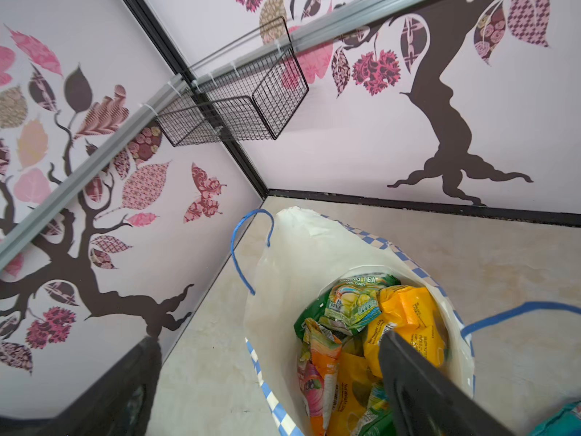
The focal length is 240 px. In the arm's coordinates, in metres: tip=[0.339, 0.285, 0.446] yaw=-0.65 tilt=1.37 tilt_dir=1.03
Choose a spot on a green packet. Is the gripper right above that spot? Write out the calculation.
Green packet: at (353, 309)
Where the gripper would land: below the picture
Error right in the picture ≈ -0.019 m
Error up in the picture ≈ 0.197 m
Picture right, in the arm's axes = (cos(yaw), sin(yaw)) = (cos(-0.65), sin(-0.65)) = (0.796, -0.605)
Picture up, in the arm's axes = (-sin(yaw), cos(yaw)) = (0.605, 0.796)
Move = error right · picture right + error up · picture up = -0.019 · (0.796, -0.605) + 0.197 · (0.605, 0.796) = (0.104, 0.168) m
Goal = tip + move = (0.339, 0.285) + (0.104, 0.168) = (0.443, 0.453) m
Distance to move = √(0.104² + 0.168²) = 0.198 m
Lined up (within 0.02 m)? 0.198 ≥ 0.02, so no
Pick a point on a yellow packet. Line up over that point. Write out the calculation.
Yellow packet: at (408, 315)
Where the gripper would land: below the picture
Error right in the picture ≈ 0.063 m
Error up in the picture ≈ 0.148 m
Picture right, in the arm's axes = (cos(yaw), sin(yaw)) = (cos(-0.65), sin(-0.65)) = (0.796, -0.605)
Picture up, in the arm's axes = (-sin(yaw), cos(yaw)) = (0.605, 0.796)
Move = error right · picture right + error up · picture up = 0.063 · (0.796, -0.605) + 0.148 · (0.605, 0.796) = (0.140, 0.080) m
Goal = tip + move = (0.339, 0.285) + (0.140, 0.080) = (0.479, 0.365) m
Distance to move = √(0.140² + 0.080²) = 0.161 m
Lined up already (within 0.02 m)? 0.161 ≥ 0.02, so no
